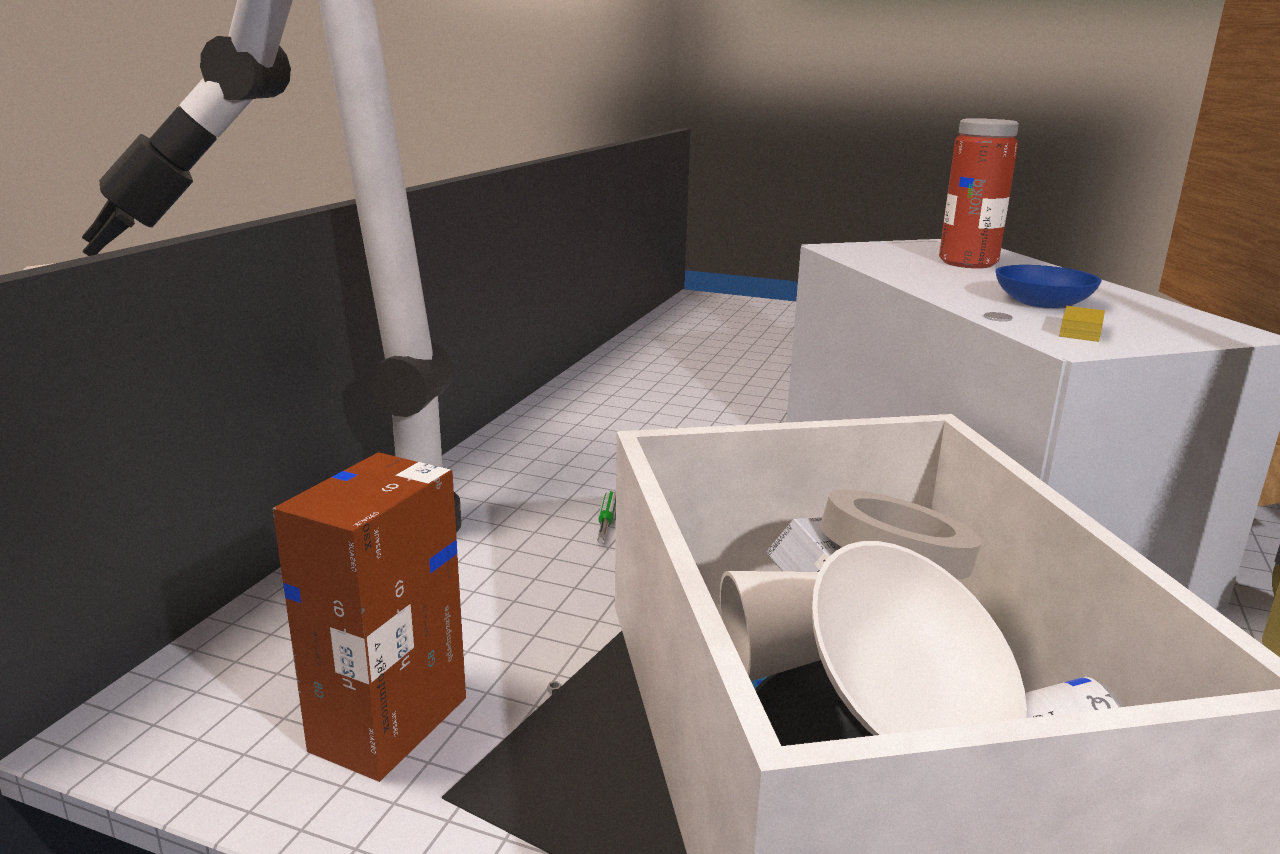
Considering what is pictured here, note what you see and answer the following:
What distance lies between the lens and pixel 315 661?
0.62 meters

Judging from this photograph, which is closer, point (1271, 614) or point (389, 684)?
point (389, 684)

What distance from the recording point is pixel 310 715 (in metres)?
0.65

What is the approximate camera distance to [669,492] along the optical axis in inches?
31.32

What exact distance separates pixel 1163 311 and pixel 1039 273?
11.2 centimetres

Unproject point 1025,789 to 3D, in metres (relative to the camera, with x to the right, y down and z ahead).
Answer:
(0.185, 0.174, 0.452)

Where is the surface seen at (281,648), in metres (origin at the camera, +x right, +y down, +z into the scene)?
(-0.296, 0.183, 0.777)

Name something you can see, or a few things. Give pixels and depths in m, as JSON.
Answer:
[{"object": "box", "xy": [373, 609], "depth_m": 0.598}]

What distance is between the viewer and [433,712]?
68.4 centimetres

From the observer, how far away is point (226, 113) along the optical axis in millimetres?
920

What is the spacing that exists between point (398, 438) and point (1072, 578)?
60.3 centimetres

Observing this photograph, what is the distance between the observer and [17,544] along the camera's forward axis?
639 millimetres

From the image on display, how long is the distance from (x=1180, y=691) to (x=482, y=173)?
3.001 ft

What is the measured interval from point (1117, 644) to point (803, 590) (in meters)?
0.20

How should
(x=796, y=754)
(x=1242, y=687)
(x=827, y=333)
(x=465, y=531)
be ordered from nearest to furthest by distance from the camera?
(x=796, y=754)
(x=1242, y=687)
(x=465, y=531)
(x=827, y=333)

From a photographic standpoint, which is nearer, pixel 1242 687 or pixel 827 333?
pixel 1242 687

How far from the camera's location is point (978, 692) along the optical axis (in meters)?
0.54

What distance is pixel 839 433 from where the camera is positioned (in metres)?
0.80
